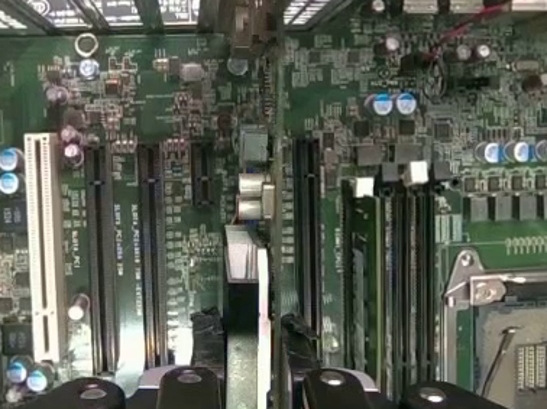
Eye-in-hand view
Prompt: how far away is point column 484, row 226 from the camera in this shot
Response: 0.244 metres

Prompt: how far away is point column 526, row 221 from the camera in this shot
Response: 0.247 metres

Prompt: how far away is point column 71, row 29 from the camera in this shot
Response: 0.204 metres

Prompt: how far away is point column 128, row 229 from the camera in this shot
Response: 0.222 metres

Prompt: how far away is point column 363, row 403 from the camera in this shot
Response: 0.100 metres

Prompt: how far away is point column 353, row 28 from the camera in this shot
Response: 0.226 metres

